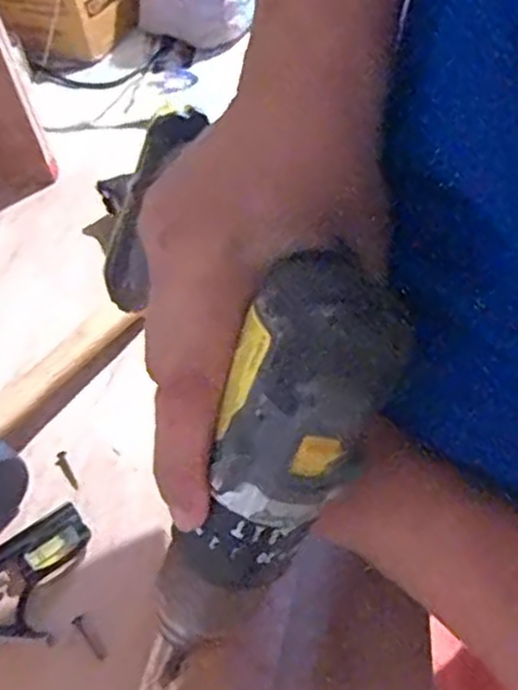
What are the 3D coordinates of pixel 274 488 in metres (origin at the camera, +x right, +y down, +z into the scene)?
(0.006, 0.047, 0.246)

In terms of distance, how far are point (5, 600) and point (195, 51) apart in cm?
65.6

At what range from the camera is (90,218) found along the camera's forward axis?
705 millimetres

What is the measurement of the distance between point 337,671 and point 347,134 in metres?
0.281

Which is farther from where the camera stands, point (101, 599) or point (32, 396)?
point (32, 396)

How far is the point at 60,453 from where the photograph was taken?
52.7cm

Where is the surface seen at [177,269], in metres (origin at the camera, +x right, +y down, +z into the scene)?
(-0.028, -0.027, 0.263)

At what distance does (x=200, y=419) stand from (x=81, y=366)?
316mm

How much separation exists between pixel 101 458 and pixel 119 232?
0.604 feet

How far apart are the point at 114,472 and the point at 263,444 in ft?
0.973

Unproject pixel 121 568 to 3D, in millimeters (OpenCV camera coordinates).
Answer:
(-82, 136, 466)

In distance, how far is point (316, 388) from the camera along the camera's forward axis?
0.231 metres

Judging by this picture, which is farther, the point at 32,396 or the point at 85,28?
the point at 85,28

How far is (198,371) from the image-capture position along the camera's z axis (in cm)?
25.9

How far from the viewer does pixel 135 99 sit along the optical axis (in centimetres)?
83.4

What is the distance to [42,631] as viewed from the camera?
443 millimetres

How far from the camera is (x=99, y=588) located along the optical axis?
1.501ft

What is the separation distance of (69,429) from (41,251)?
0.708 feet

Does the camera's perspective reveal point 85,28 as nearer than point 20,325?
No

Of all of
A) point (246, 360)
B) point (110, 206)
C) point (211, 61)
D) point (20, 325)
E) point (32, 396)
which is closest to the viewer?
point (246, 360)

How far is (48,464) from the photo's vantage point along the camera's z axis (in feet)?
1.719

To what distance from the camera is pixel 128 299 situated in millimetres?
405

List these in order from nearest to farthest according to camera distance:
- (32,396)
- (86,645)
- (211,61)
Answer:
1. (86,645)
2. (32,396)
3. (211,61)
